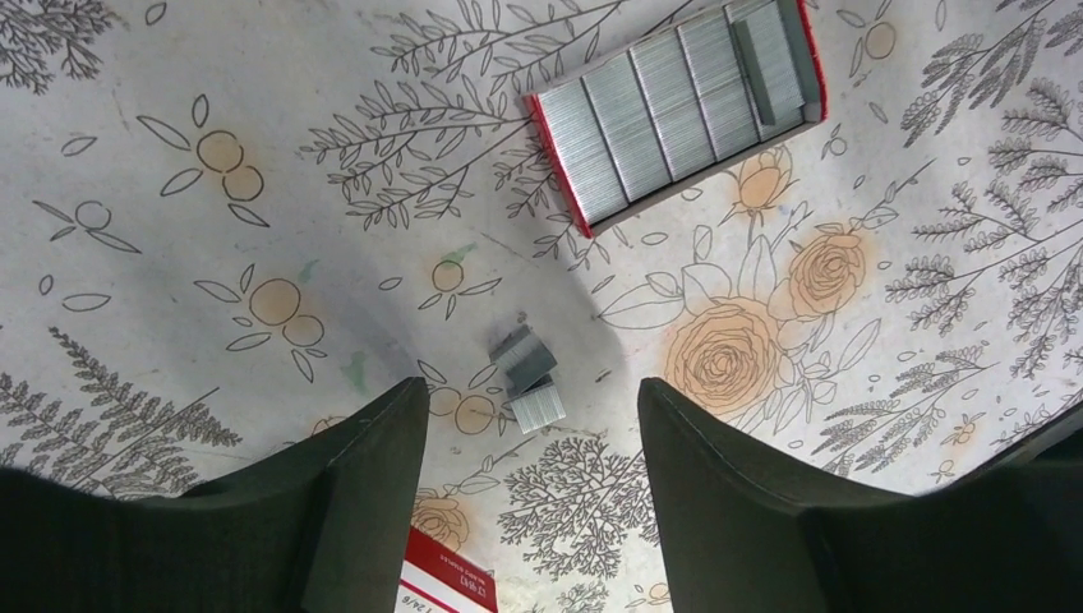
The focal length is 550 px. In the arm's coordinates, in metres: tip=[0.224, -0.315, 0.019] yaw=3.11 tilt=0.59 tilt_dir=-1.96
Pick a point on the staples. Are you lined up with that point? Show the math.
Staples: at (528, 378)
Going straight down, the gripper lands at: (532, 374)
Gap right in the picture ≈ -0.001 m
Gap up in the picture ≈ -0.001 m
Picture right, in the arm's axes = (cos(yaw), sin(yaw)) = (cos(3.11), sin(3.11)) = (-1.000, 0.032)
Picture up, in the arm's axes = (-sin(yaw), cos(yaw)) = (-0.032, -1.000)
Move = gap right × picture right + gap up × picture up = -0.001 × (-1.000, 0.032) + (-0.001) × (-0.032, -1.000) = (0.001, 0.001) m
Target = tip + move = (0.224, -0.315) + (0.001, 0.001) = (0.225, -0.314) m
Length of the move = √(0.001² + 0.001²) = 0.001 m
Lined up (within 0.02 m)? 0.001 < 0.02, so yes
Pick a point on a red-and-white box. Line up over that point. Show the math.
Red-and-white box: at (447, 590)
Going straight down, the gripper lands at: (532, 374)
Gap right in the picture ≈ -0.027 m
Gap up in the picture ≈ -0.062 m
Picture right, in the arm's axes = (cos(yaw), sin(yaw)) = (cos(3.11), sin(3.11)) = (-1.000, 0.032)
Picture up, in the arm's axes = (-sin(yaw), cos(yaw)) = (-0.032, -1.000)
Move = gap right × picture right + gap up × picture up = -0.027 × (-1.000, 0.032) + (-0.062) × (-0.032, -1.000) = (0.029, 0.061) m
Target = tip + move = (0.224, -0.315) + (0.029, 0.061) = (0.253, -0.254) m
Length of the move = √(0.029² + 0.061²) = 0.068 m
Already lined up (within 0.02 m)? 0.068 ≥ 0.02, so no
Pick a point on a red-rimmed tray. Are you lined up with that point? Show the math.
Red-rimmed tray: at (677, 109)
Going straight down, the gripper lands at: (532, 374)
Gap right in the picture ≈ 0.037 m
Gap up in the picture ≈ 0.070 m
Picture right, in the arm's axes = (cos(yaw), sin(yaw)) = (cos(3.11), sin(3.11)) = (-1.000, 0.032)
Picture up, in the arm's axes = (-sin(yaw), cos(yaw)) = (-0.032, -1.000)
Move = gap right × picture right + gap up × picture up = 0.037 × (-1.000, 0.032) + 0.070 × (-0.032, -1.000) = (-0.039, -0.069) m
Target = tip + move = (0.224, -0.315) + (-0.039, -0.069) = (0.185, -0.384) m
Length of the move = √((-0.039)² + (-0.069)²) = 0.079 m
Lined up (within 0.02 m)? 0.079 ≥ 0.02, so no
